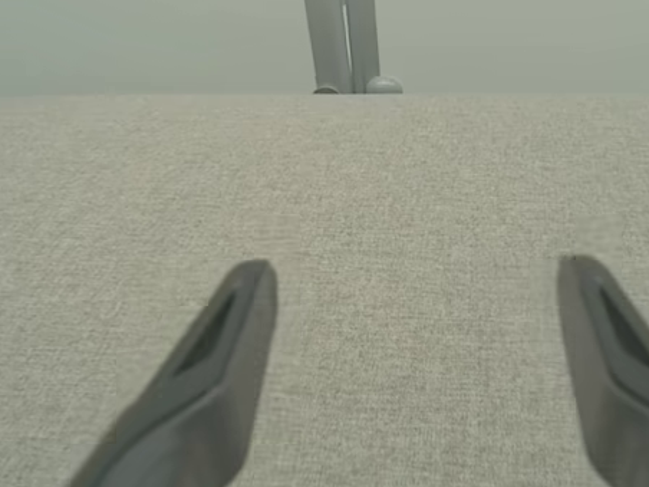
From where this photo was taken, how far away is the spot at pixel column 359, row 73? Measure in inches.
The camera is 28.9 in from the spot at pixel column 359, row 73.

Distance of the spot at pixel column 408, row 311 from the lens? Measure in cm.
25.6 cm.

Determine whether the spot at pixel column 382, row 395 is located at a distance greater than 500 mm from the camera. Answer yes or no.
no

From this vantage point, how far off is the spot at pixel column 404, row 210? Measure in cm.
Its depth is about 30.7 cm.

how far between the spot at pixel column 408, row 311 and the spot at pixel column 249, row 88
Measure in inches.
Approximately 21.6 in.

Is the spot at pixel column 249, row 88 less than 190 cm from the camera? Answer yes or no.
yes

